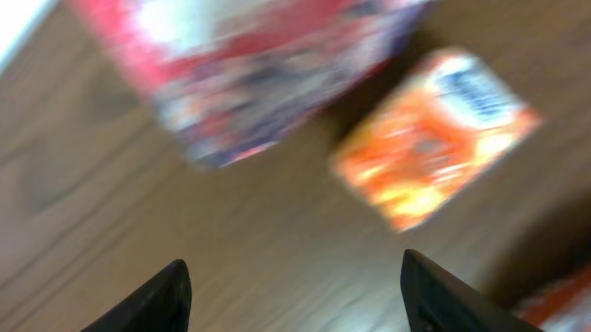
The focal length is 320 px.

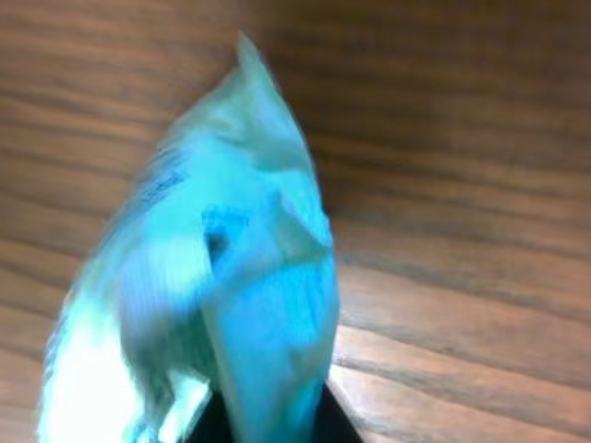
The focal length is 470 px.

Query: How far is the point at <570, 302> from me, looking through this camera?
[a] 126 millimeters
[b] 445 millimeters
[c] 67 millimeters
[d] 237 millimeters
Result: a
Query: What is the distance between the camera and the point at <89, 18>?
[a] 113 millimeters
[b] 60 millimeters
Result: a
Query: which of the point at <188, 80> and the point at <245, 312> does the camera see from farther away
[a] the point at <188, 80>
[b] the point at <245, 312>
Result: a
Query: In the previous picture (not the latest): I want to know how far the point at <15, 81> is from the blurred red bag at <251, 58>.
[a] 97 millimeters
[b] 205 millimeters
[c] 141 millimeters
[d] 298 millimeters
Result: b
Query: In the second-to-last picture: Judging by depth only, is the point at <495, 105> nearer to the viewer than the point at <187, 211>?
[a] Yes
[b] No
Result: a
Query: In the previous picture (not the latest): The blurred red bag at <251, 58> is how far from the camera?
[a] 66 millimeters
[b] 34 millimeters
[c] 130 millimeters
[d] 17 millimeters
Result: c
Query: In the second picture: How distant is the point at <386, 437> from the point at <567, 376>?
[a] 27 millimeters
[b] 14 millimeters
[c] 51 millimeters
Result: c
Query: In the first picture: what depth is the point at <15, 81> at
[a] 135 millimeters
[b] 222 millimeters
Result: b
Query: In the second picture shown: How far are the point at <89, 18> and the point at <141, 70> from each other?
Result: 18 millimeters
